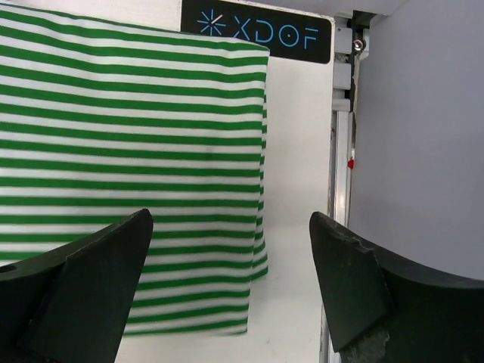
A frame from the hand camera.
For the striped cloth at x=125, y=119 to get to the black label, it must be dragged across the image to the right.
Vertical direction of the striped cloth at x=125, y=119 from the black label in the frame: down
